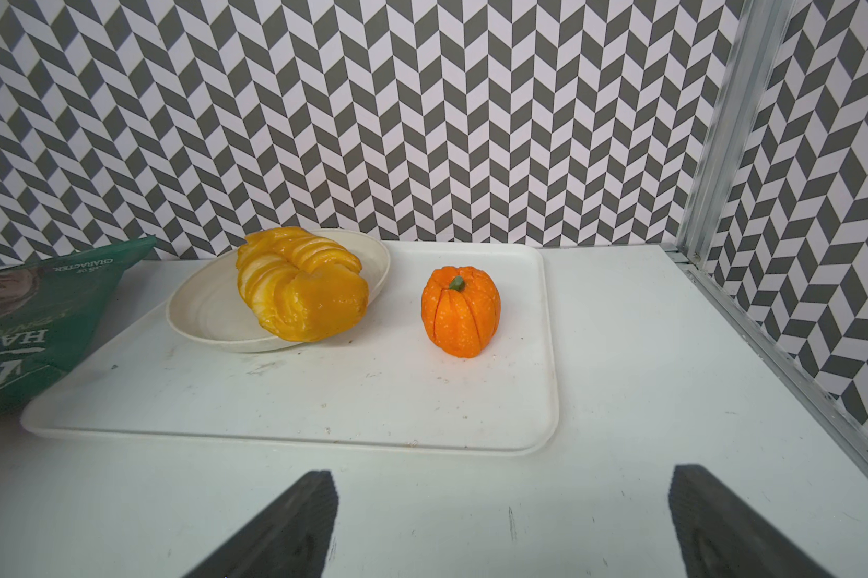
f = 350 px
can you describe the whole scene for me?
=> a robot gripper's dark fingertips poke in at the bottom, facing a white table with a tray on it. on the tray are a pale plate holding a shiny yellow bread-like item and a bumpy orange pumpkin-like thing, and a green bag sits at the left. the walls behind and to the right have a grey and white zigzag pattern.
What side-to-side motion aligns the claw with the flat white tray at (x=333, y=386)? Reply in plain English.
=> Should be 11.5 cm to the left.
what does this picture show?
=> a white tray on a white table holds a plate with a yellow, bread-like item and a small orange pumpkin-like object, with a green bag off to the left.
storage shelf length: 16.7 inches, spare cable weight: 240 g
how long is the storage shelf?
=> 16.7 inches
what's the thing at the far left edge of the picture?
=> a green bag with printing on it
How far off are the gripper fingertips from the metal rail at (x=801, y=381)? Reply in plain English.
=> Around 37.7 cm, I'd say.
